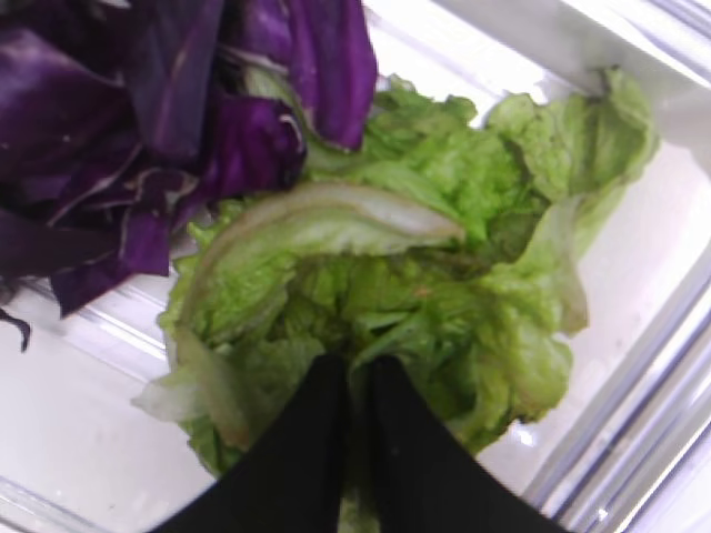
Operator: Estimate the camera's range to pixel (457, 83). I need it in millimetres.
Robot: 128
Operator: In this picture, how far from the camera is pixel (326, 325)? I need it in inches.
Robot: 4.7
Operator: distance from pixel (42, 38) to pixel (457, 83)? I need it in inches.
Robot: 3.3
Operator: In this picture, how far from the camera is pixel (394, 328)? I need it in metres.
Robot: 0.111
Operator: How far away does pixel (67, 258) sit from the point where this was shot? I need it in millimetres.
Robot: 119
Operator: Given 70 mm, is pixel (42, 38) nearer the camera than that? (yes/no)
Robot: No.
